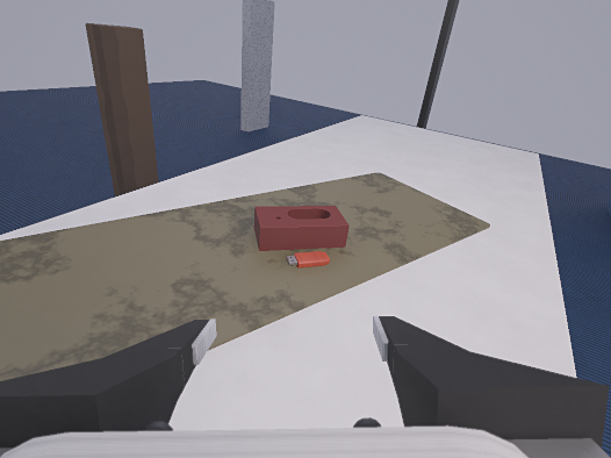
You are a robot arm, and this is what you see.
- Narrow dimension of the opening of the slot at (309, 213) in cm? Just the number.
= 2.6
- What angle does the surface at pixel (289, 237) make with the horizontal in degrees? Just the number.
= 90
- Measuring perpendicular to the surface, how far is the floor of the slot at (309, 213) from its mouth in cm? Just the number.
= 1.3
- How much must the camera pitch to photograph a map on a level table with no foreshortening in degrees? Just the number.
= 61
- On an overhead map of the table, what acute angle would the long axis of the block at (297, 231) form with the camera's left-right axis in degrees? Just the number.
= 14
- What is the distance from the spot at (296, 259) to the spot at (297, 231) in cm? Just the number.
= 3.6
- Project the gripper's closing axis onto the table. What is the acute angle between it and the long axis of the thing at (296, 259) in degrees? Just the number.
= 18
